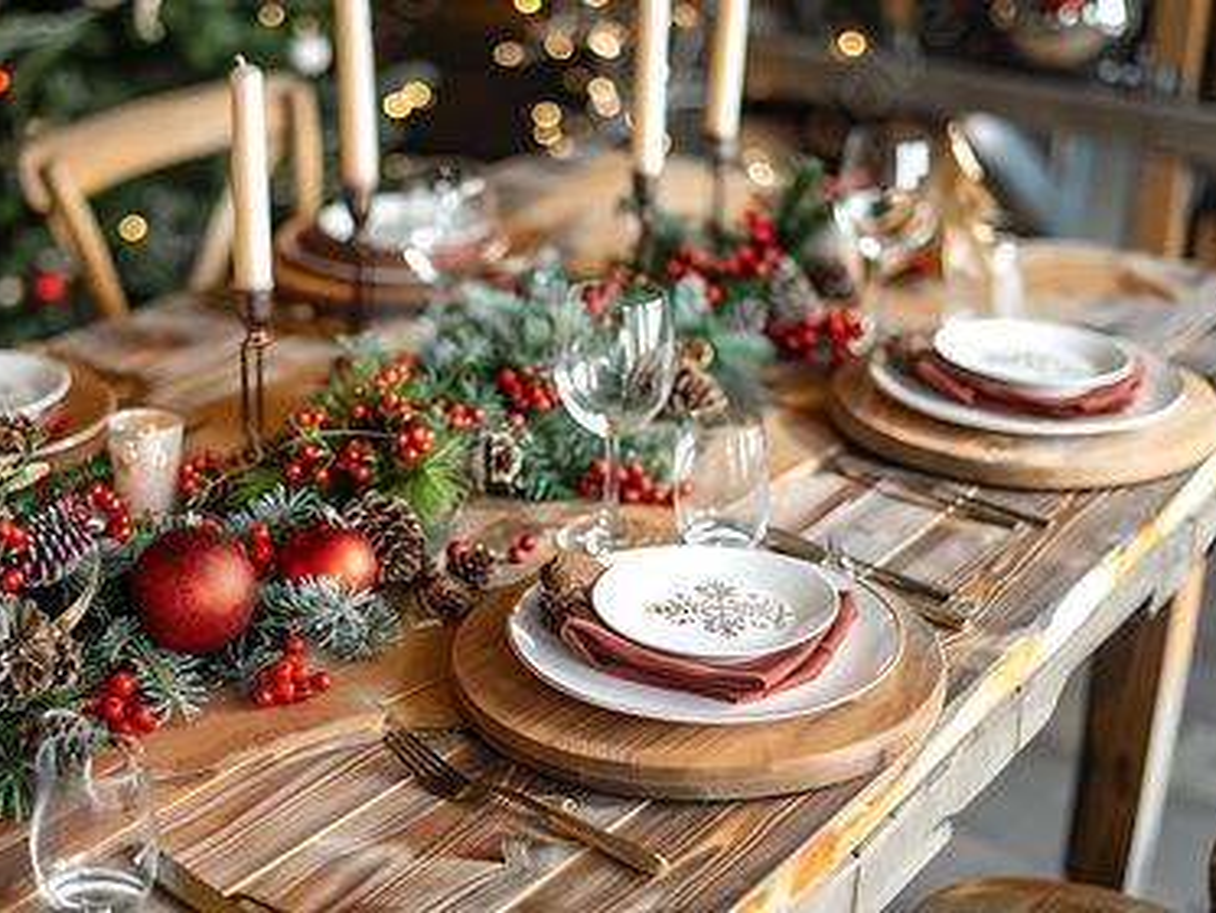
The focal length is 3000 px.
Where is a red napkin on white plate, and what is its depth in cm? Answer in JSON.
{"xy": [709, 673], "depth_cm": 198.7}
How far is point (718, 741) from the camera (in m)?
1.958
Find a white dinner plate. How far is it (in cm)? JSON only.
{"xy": [712, 712], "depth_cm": 196.7}
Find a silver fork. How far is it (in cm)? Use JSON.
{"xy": [480, 787], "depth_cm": 194.7}
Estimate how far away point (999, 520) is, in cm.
235.8
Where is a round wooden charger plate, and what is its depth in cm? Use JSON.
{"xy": [686, 745], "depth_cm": 195.2}
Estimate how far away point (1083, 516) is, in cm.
236.1
